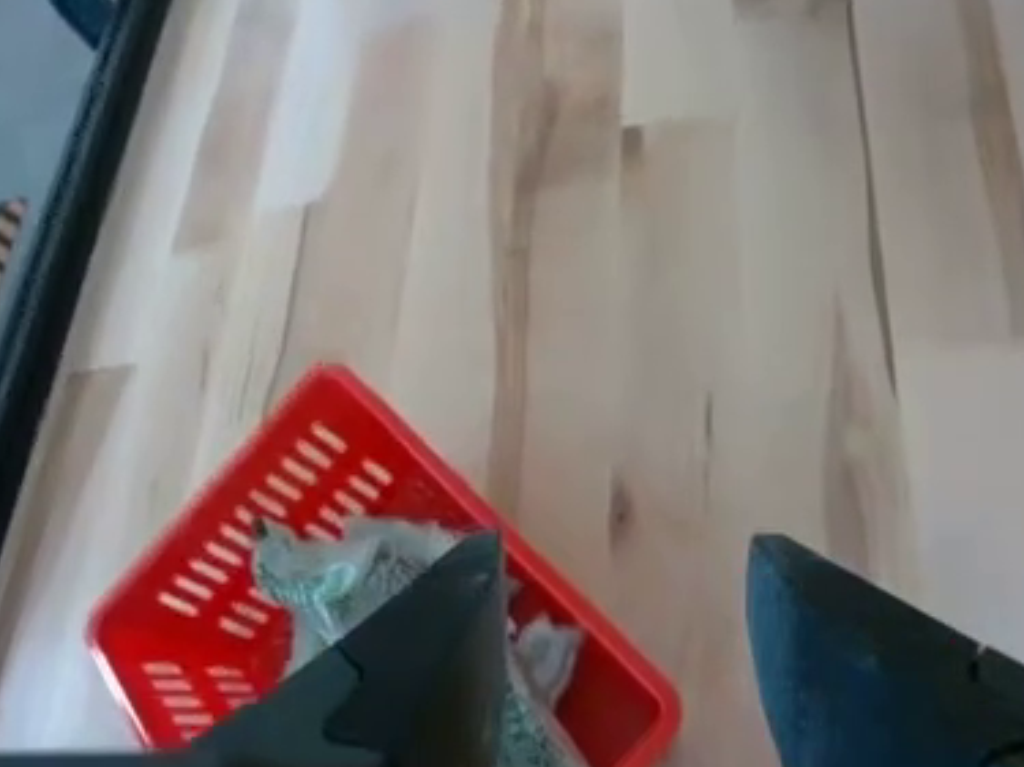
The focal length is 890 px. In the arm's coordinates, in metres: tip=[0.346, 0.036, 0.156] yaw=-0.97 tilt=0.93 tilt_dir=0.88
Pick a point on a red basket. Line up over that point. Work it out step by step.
Red basket: at (192, 640)
Where the gripper would land: (792, 760)
Offset right in the image: about -0.179 m
Offset up in the image: about 0.044 m
Image right, in the arm's axes = (cos(yaw), sin(yaw)) = (cos(-0.97), sin(-0.97)) = (0.565, -0.825)
Image up, in the arm's axes = (-sin(yaw), cos(yaw)) = (0.825, 0.565)
Move = offset right * image right + offset up * image up = -0.179 * (0.565, -0.825) + 0.044 * (0.825, 0.565) = (-0.065, 0.173) m
Target = tip + move = (0.346, 0.036) + (-0.065, 0.173) = (0.281, 0.209) m
Length of the move = sqrt((-0.065)^2 + 0.173^2) = 0.185 m
Lined up already (within 0.02 m)? 0.185 >= 0.02, so no
